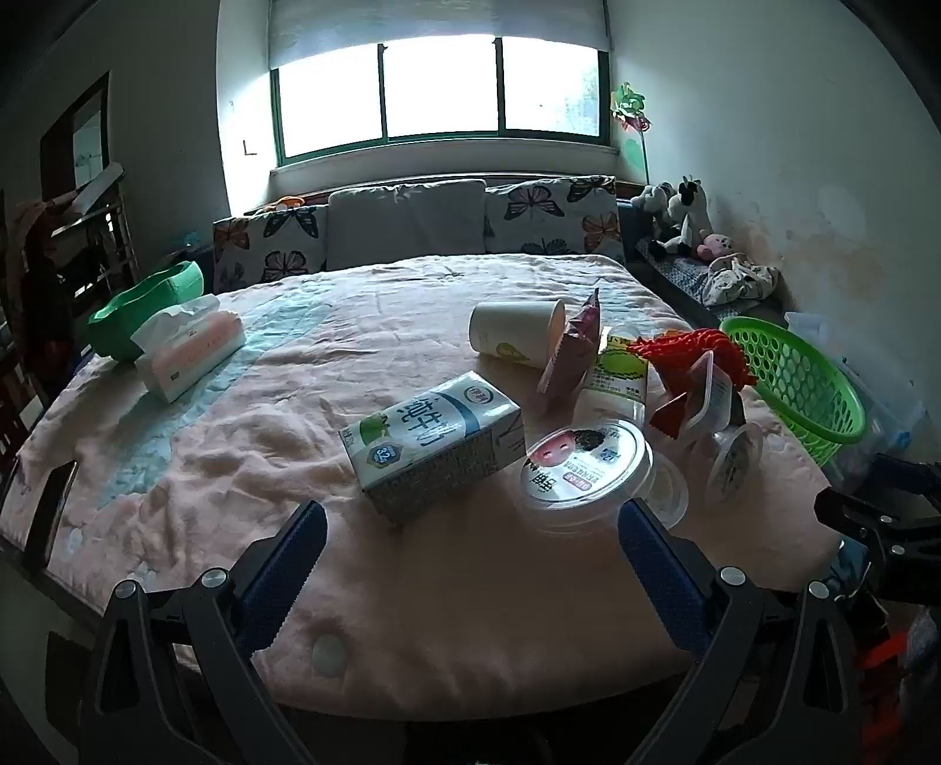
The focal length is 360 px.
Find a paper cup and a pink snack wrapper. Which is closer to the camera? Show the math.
Paper cup: at (514, 330), depth ≈ 32.8 cm
Pink snack wrapper: at (576, 349), depth ≈ 25.8 cm
Depths: 25.8 < 32.8
Closer: pink snack wrapper
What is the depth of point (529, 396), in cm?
32.1
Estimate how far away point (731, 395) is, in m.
0.204
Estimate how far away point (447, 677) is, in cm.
14.3
